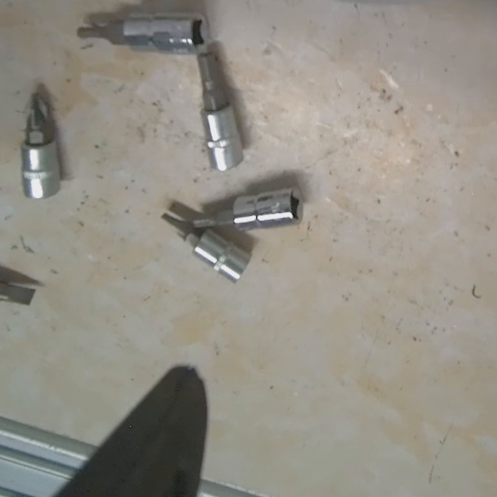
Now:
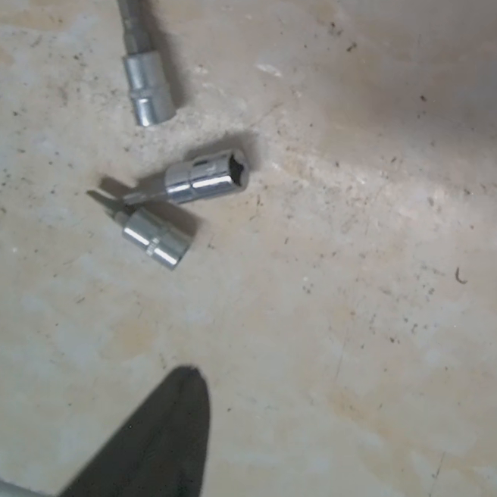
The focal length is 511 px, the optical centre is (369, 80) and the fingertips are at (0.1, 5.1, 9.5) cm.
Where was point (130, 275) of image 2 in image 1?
[192, 280]
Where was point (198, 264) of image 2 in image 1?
[253, 274]
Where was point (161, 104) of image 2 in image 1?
[234, 152]
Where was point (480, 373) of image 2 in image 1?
[486, 366]
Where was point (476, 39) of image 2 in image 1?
out of view
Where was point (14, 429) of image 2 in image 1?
[81, 397]
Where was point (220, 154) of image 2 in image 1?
[282, 192]
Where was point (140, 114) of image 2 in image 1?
[216, 159]
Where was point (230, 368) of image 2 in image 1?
[274, 356]
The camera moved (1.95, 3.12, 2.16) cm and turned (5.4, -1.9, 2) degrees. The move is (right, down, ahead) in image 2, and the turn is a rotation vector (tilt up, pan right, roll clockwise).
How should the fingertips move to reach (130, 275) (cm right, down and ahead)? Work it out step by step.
In image 1: (192, 280)
Lens distortion: small
Corrected for the turn = (192, 280) rotated by (-5.4, 1.9, -2) degrees = (212, 341)
Parallax in x = 212 - 130 = 82 px
Pixels from centre = 212 - 369 = -157 px
Depth = (focal length * move right - pixels from centre * move ahead) / parallax = (511 * 1.95 - (-157) * 2.16) / 82 = (996.45 - (-339.12)) / 82 = 1335.57 / 82 = 16.3 cm
Right of the camera: about -7.6 cm
Down from the camera: about 5.8 cm
Offset = (right, down, depth) - fingertips = (-7.6, 5.8, 16.3) - (0.1, 5.1, 9.5) = (-7.7, 0.7, 6.8) cm
Is that point where the fingertips would close? no
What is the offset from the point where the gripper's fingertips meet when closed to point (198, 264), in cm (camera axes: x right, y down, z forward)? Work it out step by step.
In image 1: (253, 274)
Lens distortion: small
Corrected for the turn = (253, 274) rotated by (-5.4, 1.9, -2) degrees = (274, 334)
Parallax in x = 274 - 198 = 76 px
Pixels from centre = 274 - 369 = -95 px
Depth = (focal length * move right - pixels from centre * move ahead) / parallax = (511 * 1.95 - (-95) * 2.16) / 76 = (996.45 - (-205.2)) / 76 = 1201.65 / 76 = 15.8 cm
Right of the camera: about -5.3 cm
Down from the camera: about 5.3 cm
Offset = (right, down, depth) - fingertips = (-5.3, 5.3, 15.8) - (0.1, 5.1, 9.5) = (-5.4, 0.2, 6.3) cm
Is that point where the fingertips would close? no
